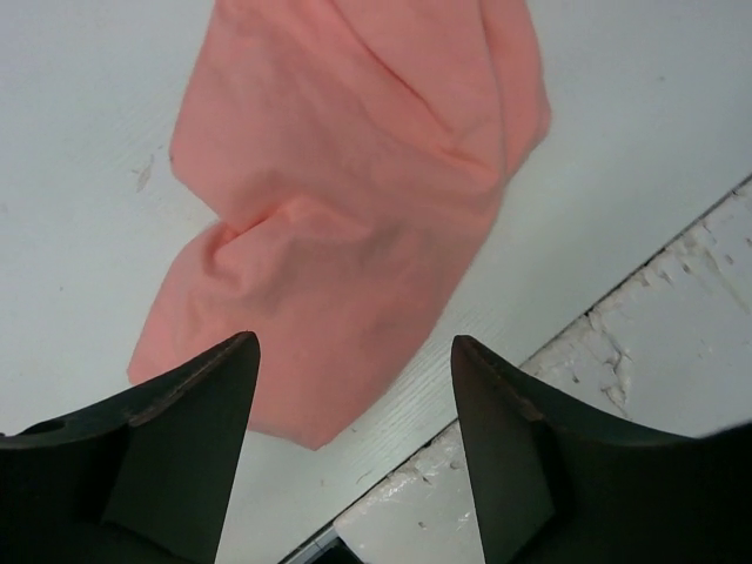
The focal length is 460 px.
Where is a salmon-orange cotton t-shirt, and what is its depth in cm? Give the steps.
Position in the image: (354, 134)
Endpoints: (172, 146), (481, 245)
Apparent span = √((481 - 172)² + (245 - 146)²) = 324 px
Actual span ≈ 22.1 cm
Distance from the camera = focal length · actual span / apparent span = 460 · 22.1 / 324 = 31.4 cm
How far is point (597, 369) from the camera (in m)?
0.329
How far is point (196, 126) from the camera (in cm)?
31.3
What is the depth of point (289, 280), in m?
0.296
